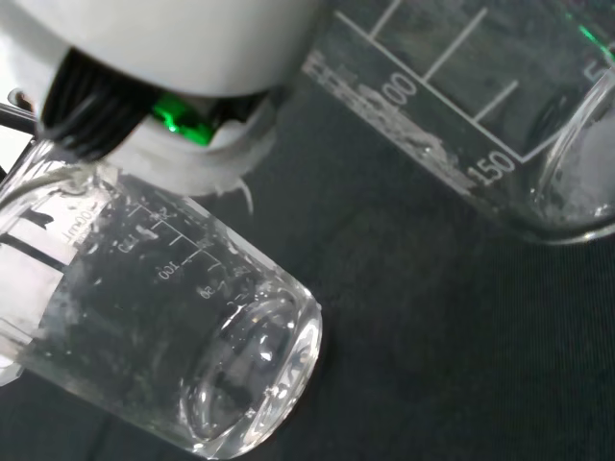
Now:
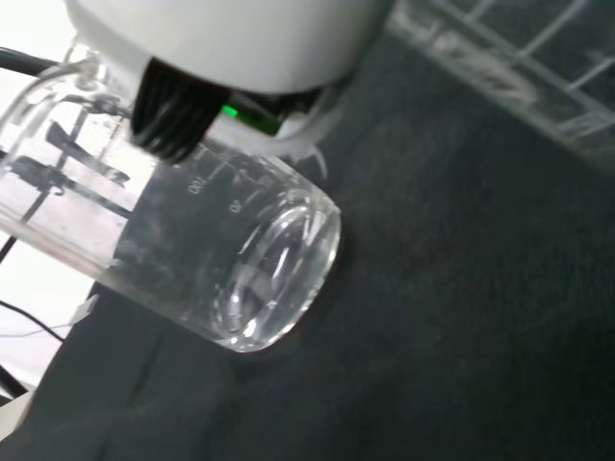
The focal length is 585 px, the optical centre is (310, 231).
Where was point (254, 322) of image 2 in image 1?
[227, 430]
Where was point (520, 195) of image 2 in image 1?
[525, 324]
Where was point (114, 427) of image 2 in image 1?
out of view
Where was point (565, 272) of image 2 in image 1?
[583, 421]
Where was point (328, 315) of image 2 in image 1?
[310, 427]
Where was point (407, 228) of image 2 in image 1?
[399, 339]
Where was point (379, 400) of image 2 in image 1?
out of view
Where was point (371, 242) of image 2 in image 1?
[358, 348]
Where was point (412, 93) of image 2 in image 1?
[396, 189]
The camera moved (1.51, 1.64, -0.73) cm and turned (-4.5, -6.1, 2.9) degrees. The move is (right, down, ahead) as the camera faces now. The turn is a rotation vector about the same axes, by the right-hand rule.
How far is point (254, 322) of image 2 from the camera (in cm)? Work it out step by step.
Match in image 1: (227, 430)
Lens distortion: small
With the camera's turn undone = (227, 430) rotated by (4.5, 6.1, -2.9) degrees = (300, 381)
Parallax in y = 381 - 322 = 59 px
Pixels from centre = 381 - 231 = 150 px
Depth = (focal length * move down - pixels from centre * move ahead) / parallax = (585 * 1.64 - 150 * (-0.73)) / 59 = (959.4 - (-109.5)) / 59 = 1068.9 / 59 = 18.1 cm
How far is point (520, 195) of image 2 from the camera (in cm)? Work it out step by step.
Match in image 1: (525, 324)
Lens distortion: small
With the camera's turn undone = (525, 324) rotated by (4.5, 6.1, -2.9) degrees = (600, 268)
Parallax in x = 600 - 520 = 80 px
Pixels from centre = 600 - 310 = 290 px
Depth = (focal length * move right - pixels from centre * move ahead) / parallax = (585 * 1.51 - 290 * (-0.73)) / 80 = (883.35 - (-211.7)) / 80 = 1095.05 / 80 = 13.7 cm
